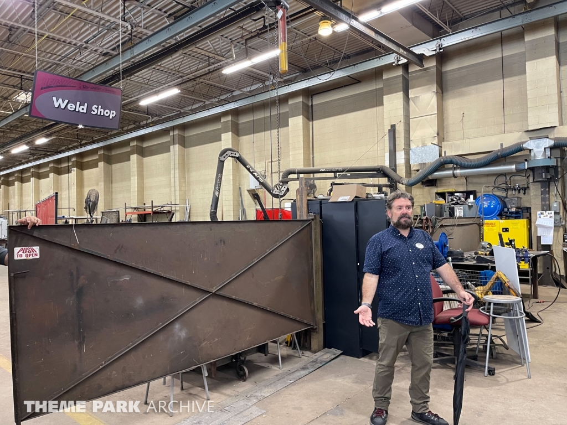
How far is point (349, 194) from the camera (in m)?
3.990
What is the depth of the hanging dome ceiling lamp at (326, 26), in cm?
702.0
